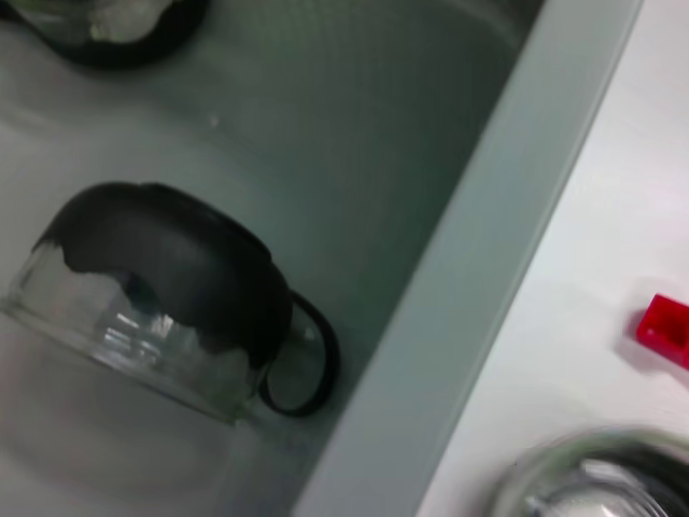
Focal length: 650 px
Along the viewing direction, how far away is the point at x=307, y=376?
about 22.0 cm
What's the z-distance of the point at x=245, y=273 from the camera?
about 16.5 cm
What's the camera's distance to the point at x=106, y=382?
about 22.3 cm
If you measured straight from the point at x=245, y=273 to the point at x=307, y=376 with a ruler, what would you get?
about 6.6 cm
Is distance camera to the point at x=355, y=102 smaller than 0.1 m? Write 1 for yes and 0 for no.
0
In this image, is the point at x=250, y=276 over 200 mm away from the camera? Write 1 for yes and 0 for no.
0
